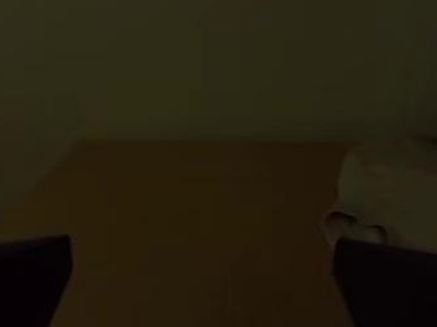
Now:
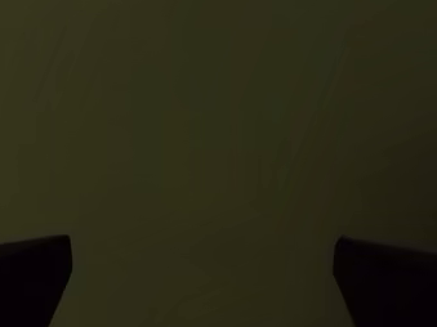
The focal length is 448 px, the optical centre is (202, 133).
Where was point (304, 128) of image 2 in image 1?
out of view
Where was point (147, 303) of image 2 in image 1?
[155, 53]
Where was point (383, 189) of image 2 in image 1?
out of view
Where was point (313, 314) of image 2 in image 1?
[304, 74]
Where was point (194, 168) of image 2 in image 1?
out of view
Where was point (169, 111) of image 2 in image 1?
out of view
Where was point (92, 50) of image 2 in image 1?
out of view
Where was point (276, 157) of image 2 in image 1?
out of view
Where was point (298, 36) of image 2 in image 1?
out of view
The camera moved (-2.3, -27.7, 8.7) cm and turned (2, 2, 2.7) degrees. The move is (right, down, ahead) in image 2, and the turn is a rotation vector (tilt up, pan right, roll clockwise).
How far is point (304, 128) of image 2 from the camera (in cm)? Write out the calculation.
Same point in image 1: out of view, so can't triangulate
Depth by eye ≈ 41.6 cm
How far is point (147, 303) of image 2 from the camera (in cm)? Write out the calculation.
Same point in image 1: (155, 53)
Lens distortion: too large to triangulate
Depth by eye ≈ 48.5 cm
